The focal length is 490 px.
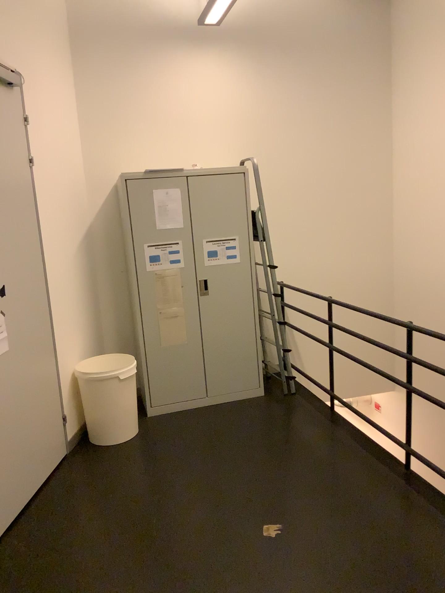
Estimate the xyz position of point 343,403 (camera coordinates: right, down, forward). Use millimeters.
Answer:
(883, 822, 3578)

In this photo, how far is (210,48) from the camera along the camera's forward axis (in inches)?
165

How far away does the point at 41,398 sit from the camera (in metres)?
3.03

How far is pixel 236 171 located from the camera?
386 cm

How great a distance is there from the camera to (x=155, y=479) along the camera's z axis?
297 cm

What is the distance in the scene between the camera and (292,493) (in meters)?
2.72

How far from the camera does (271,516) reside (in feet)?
8.31

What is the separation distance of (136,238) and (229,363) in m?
1.27

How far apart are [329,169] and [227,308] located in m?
1.72

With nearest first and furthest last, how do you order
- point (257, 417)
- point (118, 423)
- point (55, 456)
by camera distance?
point (55, 456) → point (118, 423) → point (257, 417)

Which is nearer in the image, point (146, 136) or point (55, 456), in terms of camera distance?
point (55, 456)

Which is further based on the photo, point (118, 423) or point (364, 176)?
point (364, 176)

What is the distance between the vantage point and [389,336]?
302cm

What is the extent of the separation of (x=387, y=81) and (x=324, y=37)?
2.38 ft

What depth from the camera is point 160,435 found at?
3574 mm

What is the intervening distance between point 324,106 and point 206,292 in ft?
6.87

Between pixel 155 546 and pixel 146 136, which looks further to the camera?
pixel 146 136

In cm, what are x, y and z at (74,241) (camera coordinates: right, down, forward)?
(-112, -37, 375)

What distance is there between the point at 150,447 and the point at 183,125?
2.64 meters

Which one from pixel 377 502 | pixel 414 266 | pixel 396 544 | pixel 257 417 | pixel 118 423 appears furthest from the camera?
pixel 414 266

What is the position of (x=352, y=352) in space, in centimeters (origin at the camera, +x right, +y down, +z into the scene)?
(93, 44, 350)

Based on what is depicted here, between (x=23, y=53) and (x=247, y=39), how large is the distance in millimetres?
2024

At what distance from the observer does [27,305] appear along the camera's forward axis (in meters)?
2.90
